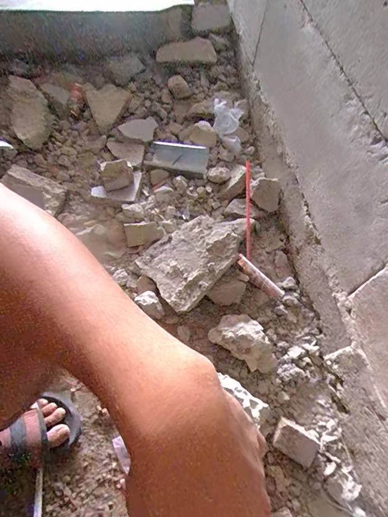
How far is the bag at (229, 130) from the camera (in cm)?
79.8
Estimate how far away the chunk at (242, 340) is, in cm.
58.9
